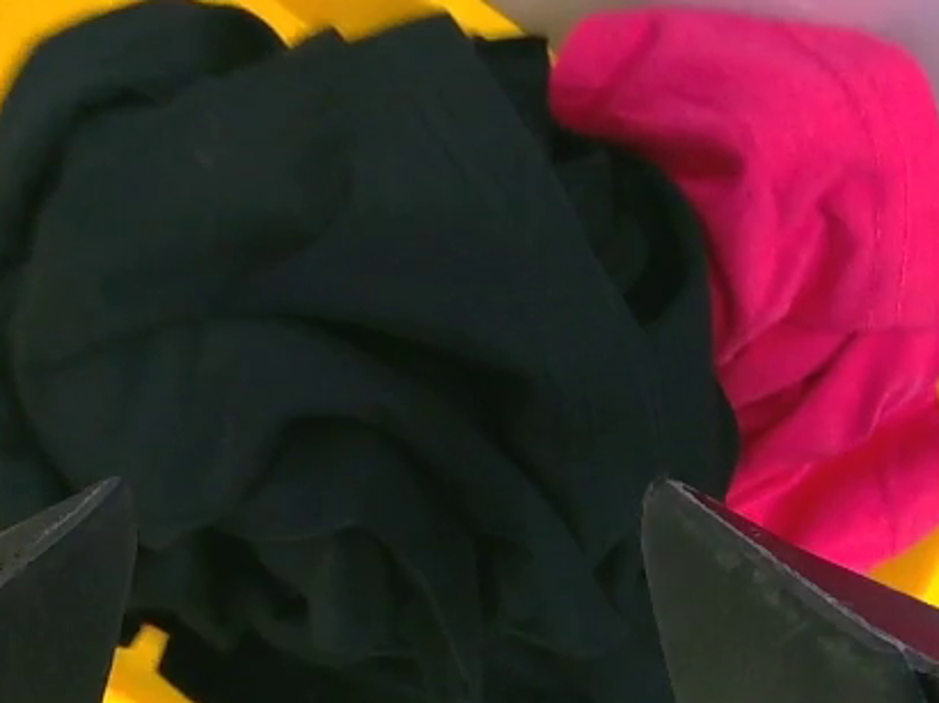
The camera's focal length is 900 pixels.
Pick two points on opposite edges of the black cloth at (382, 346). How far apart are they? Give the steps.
Real size: about 21.5 cm
Opposite edges: (183, 690), (546, 66)
Apparent size = sqrt((546 - 183)^2 + (690 - 66)^2) = 722 px
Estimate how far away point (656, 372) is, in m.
0.206
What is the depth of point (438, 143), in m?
0.195
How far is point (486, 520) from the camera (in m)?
0.196
